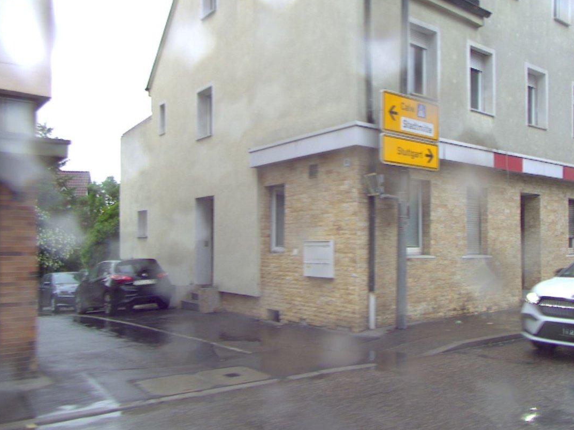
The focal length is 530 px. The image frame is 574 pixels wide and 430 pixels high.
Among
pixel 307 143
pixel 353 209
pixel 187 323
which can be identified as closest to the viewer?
pixel 353 209

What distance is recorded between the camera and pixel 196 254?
14.3 m

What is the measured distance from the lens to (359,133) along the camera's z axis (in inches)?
363

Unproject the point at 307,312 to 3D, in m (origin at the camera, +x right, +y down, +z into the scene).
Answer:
(0.40, 1.87, 10.34)

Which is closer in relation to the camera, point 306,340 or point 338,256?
point 338,256

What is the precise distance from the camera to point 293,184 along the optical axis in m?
10.9

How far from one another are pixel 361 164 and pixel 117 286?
7.77 metres

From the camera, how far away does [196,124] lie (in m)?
14.4

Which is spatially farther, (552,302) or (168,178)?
(168,178)

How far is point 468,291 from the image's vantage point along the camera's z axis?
38.0 feet

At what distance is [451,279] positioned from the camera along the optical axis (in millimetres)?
11187

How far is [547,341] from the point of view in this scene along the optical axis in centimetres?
764

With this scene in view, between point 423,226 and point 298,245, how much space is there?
2597 millimetres

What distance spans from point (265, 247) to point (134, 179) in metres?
7.91

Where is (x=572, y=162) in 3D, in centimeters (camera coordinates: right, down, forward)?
(756, -134, 1407)

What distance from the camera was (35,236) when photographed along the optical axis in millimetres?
6216

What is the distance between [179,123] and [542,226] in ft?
33.4

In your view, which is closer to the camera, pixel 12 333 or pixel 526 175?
pixel 12 333

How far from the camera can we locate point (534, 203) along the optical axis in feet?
44.3

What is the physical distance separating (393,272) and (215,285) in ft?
17.0

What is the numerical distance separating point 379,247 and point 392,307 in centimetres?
112

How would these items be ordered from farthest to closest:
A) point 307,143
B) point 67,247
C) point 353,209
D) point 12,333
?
point 67,247
point 307,143
point 353,209
point 12,333

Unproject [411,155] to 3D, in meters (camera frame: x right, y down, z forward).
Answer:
(2.24, -1.03, 9.59)
